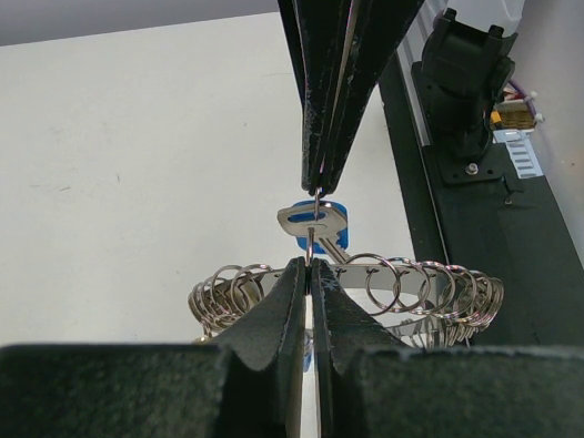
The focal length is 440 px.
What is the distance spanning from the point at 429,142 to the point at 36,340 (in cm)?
49.2

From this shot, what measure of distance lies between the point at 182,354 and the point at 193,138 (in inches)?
22.15

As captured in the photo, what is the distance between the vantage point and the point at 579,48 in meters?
0.568

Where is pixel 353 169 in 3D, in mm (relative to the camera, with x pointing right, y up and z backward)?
(74, 60, -522)

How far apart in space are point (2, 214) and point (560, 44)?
0.761 meters

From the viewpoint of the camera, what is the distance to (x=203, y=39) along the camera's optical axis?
663 millimetres

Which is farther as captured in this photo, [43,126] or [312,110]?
[43,126]

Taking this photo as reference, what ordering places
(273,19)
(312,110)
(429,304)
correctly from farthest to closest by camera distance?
(273,19)
(429,304)
(312,110)

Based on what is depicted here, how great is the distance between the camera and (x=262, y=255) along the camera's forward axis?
1.579 feet

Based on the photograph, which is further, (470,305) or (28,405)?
(470,305)

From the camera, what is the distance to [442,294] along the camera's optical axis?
171 millimetres

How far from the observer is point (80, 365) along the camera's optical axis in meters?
0.034

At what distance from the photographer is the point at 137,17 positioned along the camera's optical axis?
0.736m

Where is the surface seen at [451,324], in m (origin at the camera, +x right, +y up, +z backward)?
(0.068, -0.045, -0.182)

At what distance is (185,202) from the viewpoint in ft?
1.724

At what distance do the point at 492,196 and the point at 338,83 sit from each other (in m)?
0.413

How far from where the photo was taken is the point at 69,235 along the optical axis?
0.522m
